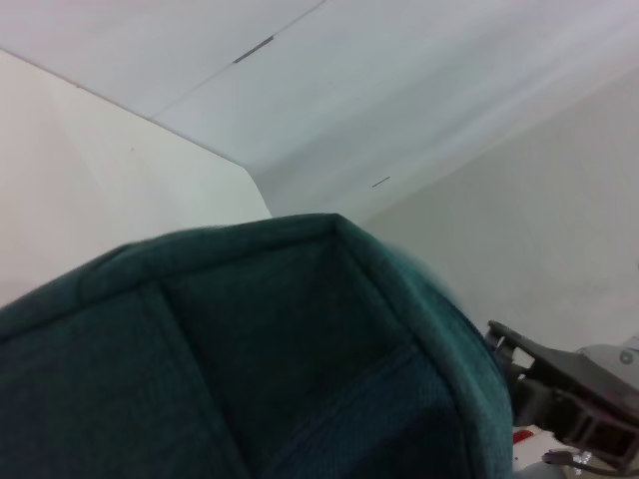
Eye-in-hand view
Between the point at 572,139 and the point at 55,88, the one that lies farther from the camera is the point at 572,139.
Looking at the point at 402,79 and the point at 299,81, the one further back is the point at 402,79.
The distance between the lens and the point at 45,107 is 43.2cm.
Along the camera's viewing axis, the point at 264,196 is 98.9cm out.
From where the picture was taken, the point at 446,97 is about 96.3cm away.
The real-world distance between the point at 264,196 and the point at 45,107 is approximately 56.7cm.
